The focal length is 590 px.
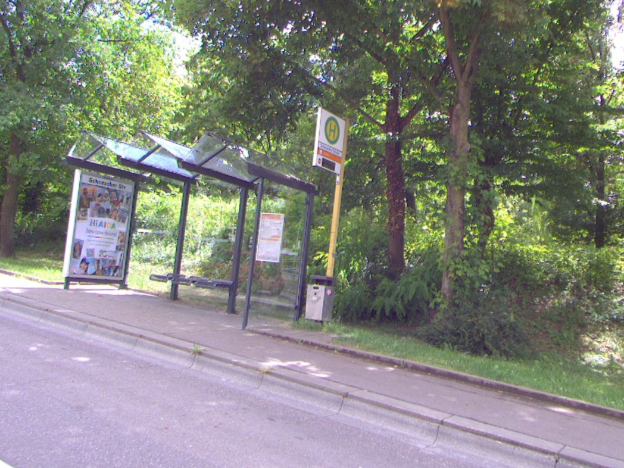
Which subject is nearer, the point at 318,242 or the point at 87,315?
the point at 87,315

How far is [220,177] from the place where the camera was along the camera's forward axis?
10.4 meters

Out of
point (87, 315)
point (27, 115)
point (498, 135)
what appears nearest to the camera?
point (87, 315)

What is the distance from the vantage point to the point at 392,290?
1203 centimetres

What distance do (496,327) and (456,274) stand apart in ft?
3.41

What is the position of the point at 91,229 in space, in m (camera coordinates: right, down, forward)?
(-4.28, -0.08, 11.88)

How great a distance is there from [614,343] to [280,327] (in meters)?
6.12

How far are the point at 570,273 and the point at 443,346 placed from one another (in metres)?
5.59

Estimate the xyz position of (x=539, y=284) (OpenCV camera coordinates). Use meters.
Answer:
(5.03, 1.07, 12.58)

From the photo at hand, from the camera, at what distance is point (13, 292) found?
9.99 metres

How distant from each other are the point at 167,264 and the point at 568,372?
12.0m

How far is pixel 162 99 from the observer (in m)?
22.6

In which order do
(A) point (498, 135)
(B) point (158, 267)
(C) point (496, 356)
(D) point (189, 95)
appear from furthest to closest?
(D) point (189, 95), (B) point (158, 267), (A) point (498, 135), (C) point (496, 356)

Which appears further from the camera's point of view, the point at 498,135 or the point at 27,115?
the point at 27,115

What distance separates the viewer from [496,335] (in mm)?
9749

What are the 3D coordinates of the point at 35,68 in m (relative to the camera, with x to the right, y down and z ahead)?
(-7.12, -4.12, 15.90)

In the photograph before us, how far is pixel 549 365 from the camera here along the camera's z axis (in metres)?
9.49

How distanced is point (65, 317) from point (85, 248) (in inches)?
148

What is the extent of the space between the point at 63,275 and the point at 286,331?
7.40 meters

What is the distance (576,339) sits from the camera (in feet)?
35.3

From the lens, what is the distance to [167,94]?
2241 cm

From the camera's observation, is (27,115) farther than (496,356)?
Yes

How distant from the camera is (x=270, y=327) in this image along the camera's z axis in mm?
9595
